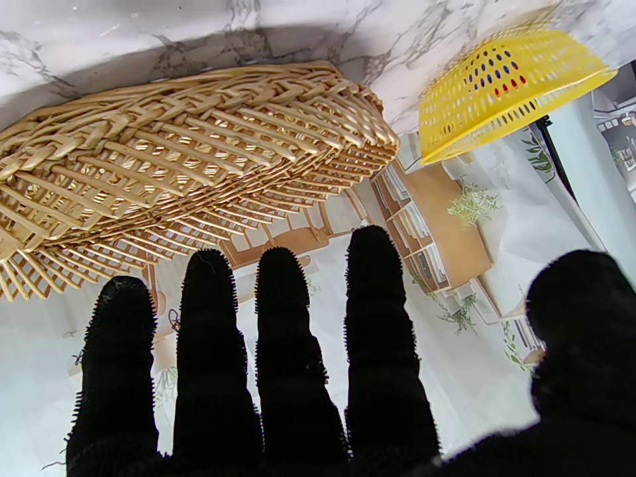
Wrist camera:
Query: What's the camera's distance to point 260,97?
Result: 19.2 cm
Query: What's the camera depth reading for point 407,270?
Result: 98.4 cm
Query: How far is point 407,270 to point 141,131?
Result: 88.5 cm
